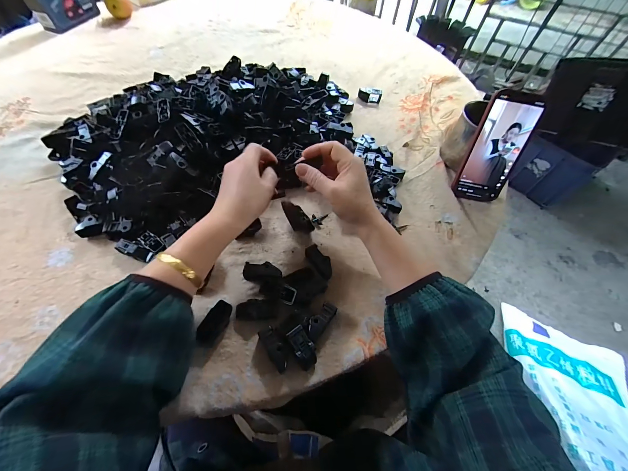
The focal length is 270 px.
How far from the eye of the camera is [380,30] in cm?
79.3

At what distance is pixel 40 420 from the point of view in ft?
0.59

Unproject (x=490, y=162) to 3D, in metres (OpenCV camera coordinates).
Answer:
(0.281, -0.116, 0.423)

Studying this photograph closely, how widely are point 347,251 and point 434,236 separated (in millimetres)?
141

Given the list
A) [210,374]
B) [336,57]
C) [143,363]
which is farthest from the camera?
[336,57]

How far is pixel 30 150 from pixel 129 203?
26.7 centimetres

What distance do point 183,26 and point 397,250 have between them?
864 mm

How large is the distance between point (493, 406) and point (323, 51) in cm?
78.8

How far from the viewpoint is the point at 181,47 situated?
668 mm

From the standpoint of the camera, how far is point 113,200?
374 millimetres

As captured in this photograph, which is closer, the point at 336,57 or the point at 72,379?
the point at 72,379

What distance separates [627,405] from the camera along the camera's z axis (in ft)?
3.15

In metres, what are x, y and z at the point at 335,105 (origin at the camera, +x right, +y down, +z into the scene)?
(0.045, -0.268, 0.548)

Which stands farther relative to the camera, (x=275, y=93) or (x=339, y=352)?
(x=275, y=93)

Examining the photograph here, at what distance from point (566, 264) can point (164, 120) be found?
195.0cm

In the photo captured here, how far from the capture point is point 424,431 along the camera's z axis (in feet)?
0.95

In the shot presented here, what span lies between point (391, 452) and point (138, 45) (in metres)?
0.97

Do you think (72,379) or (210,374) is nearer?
(72,379)

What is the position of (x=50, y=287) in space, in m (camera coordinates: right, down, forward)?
(-0.330, 0.065, 0.332)

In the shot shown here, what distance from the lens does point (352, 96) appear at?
0.60 m

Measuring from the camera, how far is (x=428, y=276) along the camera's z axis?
30.6 centimetres

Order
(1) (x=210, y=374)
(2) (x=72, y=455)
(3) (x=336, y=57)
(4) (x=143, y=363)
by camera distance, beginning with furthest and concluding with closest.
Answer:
(3) (x=336, y=57) → (1) (x=210, y=374) → (4) (x=143, y=363) → (2) (x=72, y=455)

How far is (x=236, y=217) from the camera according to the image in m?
0.29
